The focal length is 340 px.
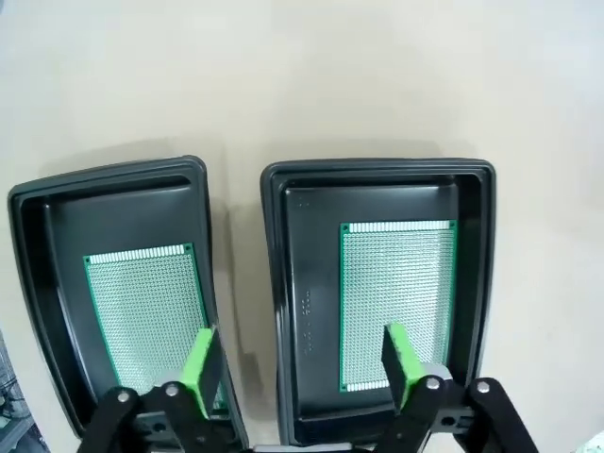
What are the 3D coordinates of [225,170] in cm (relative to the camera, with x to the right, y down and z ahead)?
(-4.6, -3.6, 19.6)

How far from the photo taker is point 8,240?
0.605ft

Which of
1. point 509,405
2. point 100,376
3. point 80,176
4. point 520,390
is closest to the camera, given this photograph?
point 509,405

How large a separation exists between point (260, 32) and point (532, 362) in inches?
13.42

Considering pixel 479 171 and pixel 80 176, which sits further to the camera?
pixel 479 171

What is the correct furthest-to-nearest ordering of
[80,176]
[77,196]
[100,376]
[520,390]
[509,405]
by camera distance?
[520,390], [100,376], [77,196], [80,176], [509,405]

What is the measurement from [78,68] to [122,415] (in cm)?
21.3

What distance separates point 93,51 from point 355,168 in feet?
0.62

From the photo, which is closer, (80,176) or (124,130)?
(80,176)

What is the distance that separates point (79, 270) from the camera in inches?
7.52

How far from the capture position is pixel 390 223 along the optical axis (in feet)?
0.69

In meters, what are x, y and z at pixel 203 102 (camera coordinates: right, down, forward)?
(-0.060, -0.077, 0.189)

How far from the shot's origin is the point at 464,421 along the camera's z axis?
0.09m

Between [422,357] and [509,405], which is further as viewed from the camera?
[422,357]

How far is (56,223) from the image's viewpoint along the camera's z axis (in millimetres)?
185

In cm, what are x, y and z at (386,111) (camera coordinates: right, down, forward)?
(5.3, -7.5, 20.1)

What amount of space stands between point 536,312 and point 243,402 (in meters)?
0.24

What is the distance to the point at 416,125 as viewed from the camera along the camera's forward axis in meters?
0.20

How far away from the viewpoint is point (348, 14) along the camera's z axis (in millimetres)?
190

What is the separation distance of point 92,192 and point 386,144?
7.09 inches

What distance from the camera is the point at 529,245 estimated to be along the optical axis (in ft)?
0.74

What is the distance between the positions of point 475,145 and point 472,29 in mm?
91

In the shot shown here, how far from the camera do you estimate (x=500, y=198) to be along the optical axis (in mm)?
217
